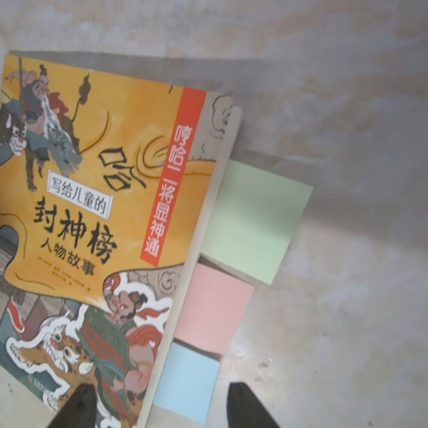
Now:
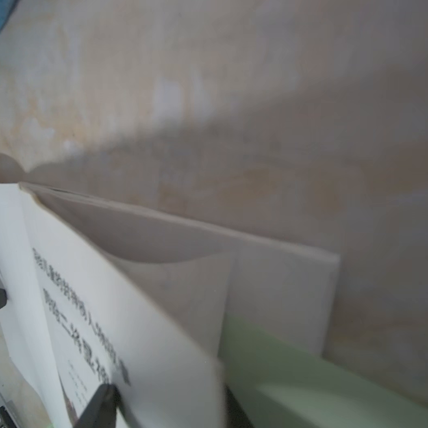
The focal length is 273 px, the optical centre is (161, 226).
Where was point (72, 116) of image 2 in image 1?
[97, 4]
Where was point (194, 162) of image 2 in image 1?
[192, 30]
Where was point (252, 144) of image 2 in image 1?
[226, 17]
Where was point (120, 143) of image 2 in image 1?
[139, 21]
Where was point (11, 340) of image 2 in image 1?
out of view
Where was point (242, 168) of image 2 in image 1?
[220, 31]
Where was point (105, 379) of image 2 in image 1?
moved
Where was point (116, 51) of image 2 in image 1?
out of view
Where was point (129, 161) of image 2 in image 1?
[144, 34]
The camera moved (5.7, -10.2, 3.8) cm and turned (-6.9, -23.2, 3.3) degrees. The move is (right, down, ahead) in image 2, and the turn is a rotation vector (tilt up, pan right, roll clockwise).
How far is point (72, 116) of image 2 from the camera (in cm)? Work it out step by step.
Same point in image 1: (97, 4)
Lens distortion: small, but non-square pixels can throw off triangulation
Depth ≈ 11.6 cm
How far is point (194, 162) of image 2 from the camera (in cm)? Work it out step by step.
Same point in image 1: (192, 30)
Lens distortion: small, but non-square pixels can throw off triangulation
Depth ≈ 8.2 cm
